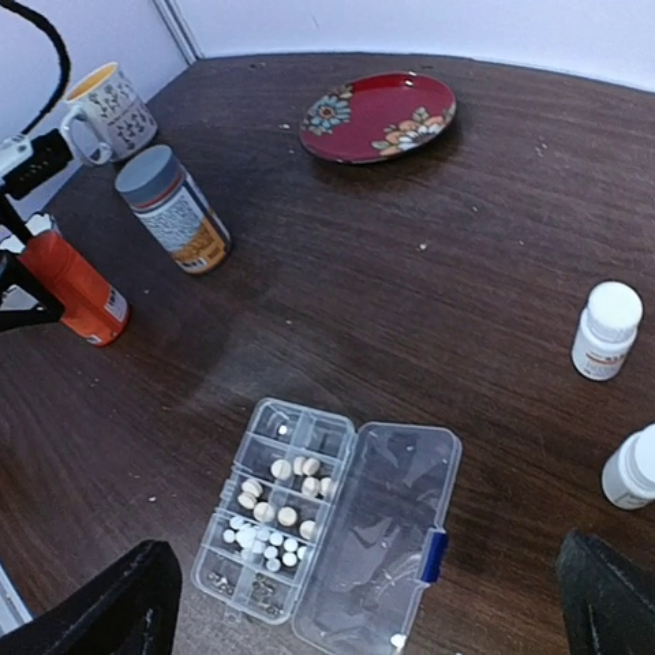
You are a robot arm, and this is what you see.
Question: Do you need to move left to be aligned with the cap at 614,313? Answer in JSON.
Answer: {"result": false}

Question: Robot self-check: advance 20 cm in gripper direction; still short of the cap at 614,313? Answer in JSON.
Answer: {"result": false}

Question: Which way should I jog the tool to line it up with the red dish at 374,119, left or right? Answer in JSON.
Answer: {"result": "right"}

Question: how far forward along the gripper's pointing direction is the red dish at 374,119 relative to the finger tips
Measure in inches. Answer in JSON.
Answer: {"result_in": 16.4}

